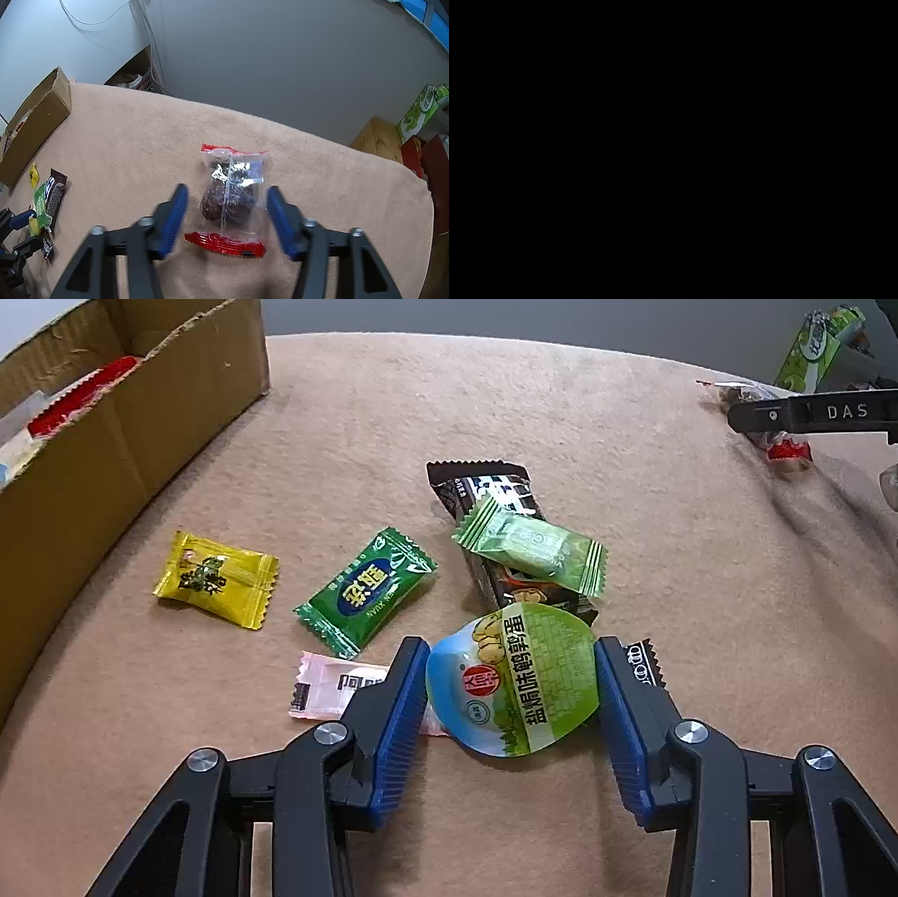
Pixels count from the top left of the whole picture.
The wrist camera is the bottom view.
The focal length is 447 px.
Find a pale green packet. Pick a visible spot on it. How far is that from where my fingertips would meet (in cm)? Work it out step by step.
Where the fingertips would meet: at (510, 650), depth: about 13.1 cm
Pale green packet: at (530, 551), depth: about 13.5 cm
Forward = object depth - fingertip depth = 13.5 - 13.1 = 0.4 cm
Right of the fingertips: about 0.6 cm
Down from the fingertips: about -2.9 cm
Total distance = sqrt(forward^2 + right^2 + down^2) = sqrt(0.4^2 + 0.6^2 + (-2.9)^2) = 3.0 cm
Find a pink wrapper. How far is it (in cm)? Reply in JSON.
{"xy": [335, 686], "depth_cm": 11.7}
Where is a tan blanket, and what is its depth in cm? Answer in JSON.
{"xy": [736, 596], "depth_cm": 17.0}
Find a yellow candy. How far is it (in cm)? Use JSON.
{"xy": [216, 579], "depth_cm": 12.7}
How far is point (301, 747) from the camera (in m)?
0.071
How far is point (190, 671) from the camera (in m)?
0.110
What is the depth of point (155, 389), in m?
0.128
